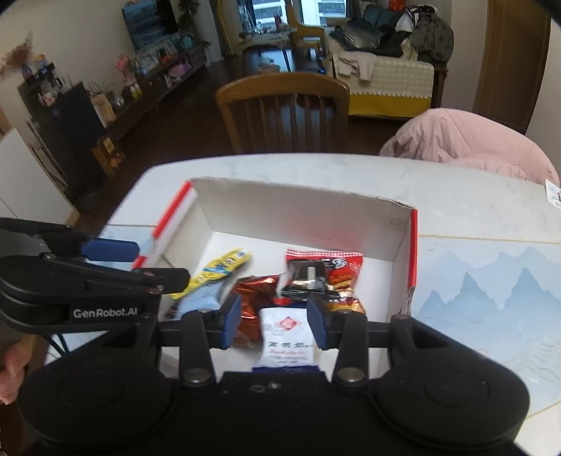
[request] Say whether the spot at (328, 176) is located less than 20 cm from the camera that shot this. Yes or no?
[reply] no
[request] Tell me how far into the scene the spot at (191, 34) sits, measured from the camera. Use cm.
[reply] 302.7 cm
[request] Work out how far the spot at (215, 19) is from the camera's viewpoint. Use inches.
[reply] 124.2 in
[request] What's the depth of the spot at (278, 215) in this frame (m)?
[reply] 0.328 m
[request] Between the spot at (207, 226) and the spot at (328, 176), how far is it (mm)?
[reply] 222 mm
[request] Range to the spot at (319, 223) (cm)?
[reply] 31.6 cm
